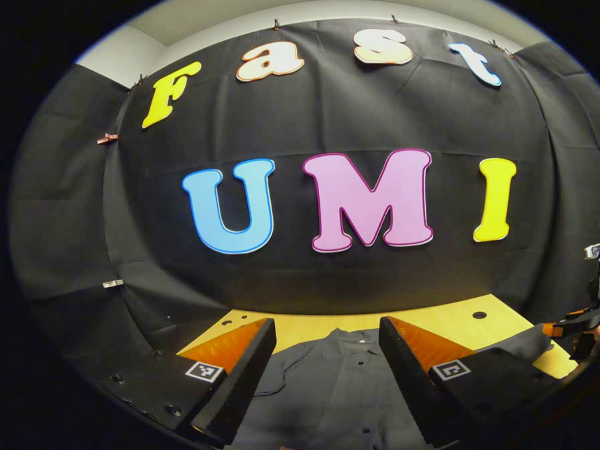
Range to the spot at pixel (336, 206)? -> around 57.4 cm
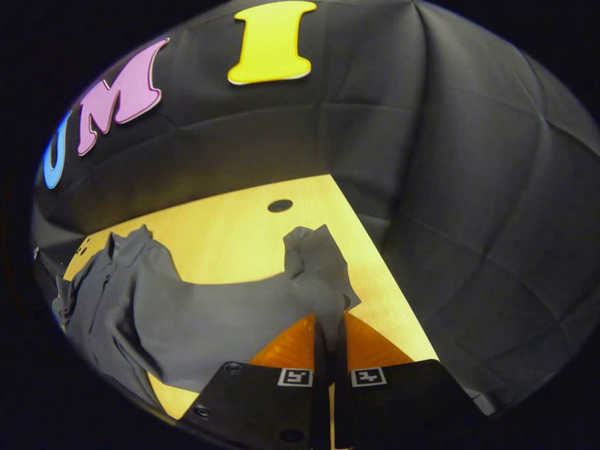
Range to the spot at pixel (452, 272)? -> around 34.4 cm
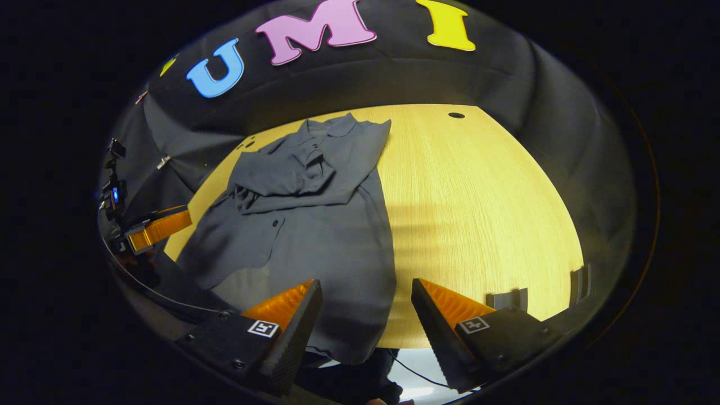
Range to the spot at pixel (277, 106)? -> around 58.0 cm
